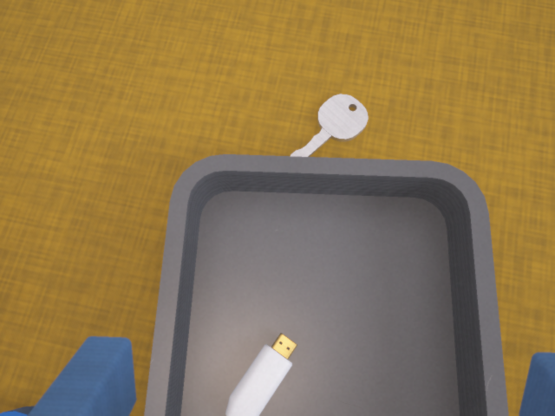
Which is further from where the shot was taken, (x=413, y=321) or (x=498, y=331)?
(x=413, y=321)

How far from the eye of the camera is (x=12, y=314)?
0.618 ft

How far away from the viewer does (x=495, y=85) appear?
216 millimetres

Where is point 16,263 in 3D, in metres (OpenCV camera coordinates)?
(-0.117, 0.025, 0.195)

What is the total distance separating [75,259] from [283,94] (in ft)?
0.408

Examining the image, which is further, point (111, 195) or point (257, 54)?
point (257, 54)

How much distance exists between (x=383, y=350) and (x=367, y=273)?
3.2cm

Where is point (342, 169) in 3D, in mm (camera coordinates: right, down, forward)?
(26, -15, 174)

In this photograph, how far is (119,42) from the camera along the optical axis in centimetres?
22.7

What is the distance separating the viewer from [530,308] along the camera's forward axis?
18.5 centimetres

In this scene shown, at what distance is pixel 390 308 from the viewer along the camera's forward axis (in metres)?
0.183

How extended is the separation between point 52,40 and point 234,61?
0.318 ft

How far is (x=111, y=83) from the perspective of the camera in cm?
22.0

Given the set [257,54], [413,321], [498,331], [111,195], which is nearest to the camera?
[498,331]

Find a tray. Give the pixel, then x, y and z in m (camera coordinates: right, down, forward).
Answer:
(329, 286), at (0.022, 0.034, 0.186)

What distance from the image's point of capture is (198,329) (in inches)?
7.17

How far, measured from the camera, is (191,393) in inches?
6.89

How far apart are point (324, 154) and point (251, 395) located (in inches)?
4.33

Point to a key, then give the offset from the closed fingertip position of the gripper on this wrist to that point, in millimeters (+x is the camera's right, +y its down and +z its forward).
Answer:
(336, 123), offset (17, -78, 111)

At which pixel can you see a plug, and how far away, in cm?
(261, 379), 16.8 cm
